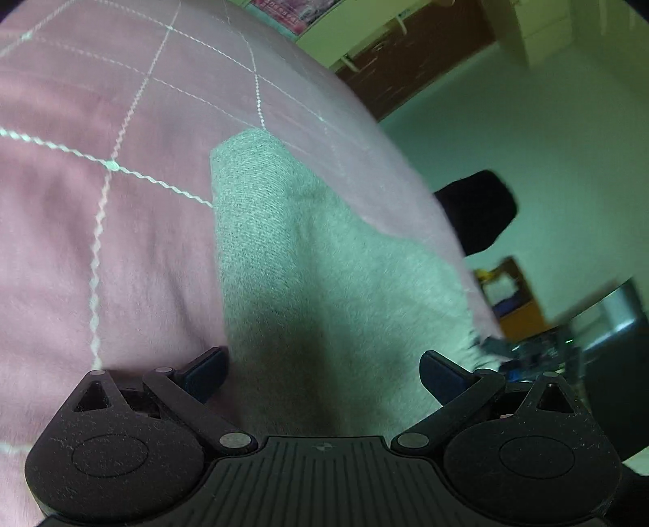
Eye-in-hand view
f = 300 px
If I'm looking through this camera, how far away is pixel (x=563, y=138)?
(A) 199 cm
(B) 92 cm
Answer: (A)
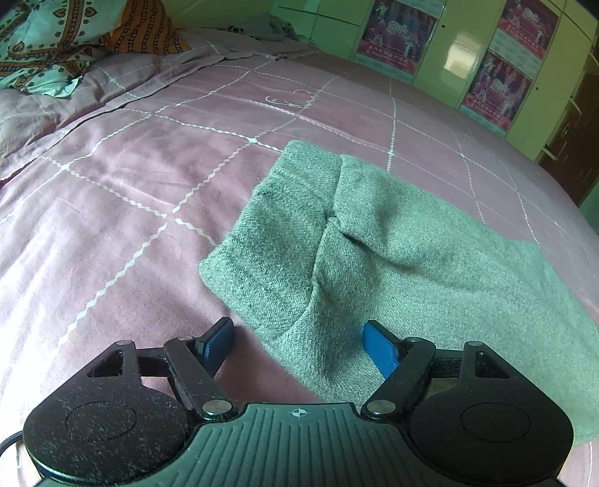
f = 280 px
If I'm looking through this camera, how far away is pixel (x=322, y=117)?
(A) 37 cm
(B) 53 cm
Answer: (A)
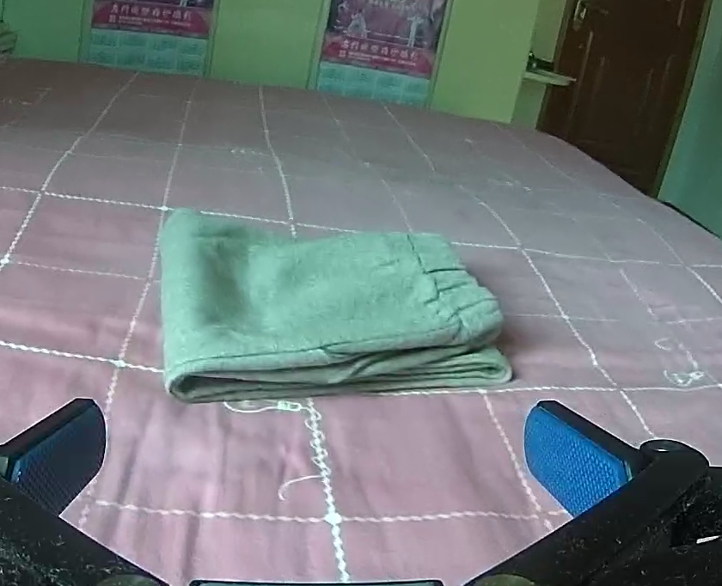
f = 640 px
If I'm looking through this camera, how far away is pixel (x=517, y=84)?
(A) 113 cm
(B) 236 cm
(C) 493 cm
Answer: (B)
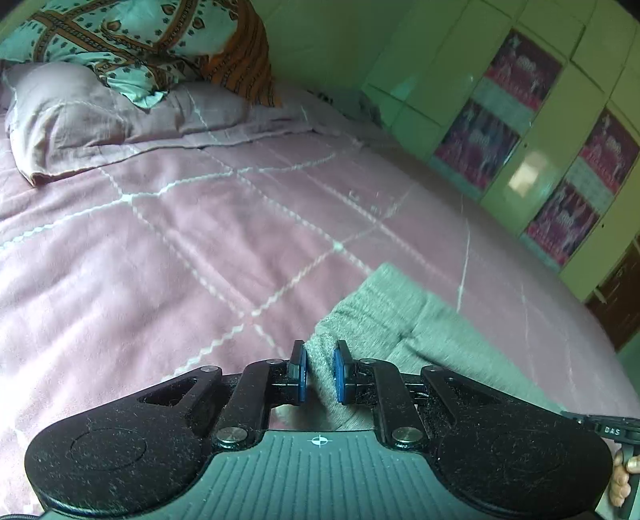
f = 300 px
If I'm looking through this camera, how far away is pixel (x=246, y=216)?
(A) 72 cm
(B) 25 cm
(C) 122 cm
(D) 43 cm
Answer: (B)
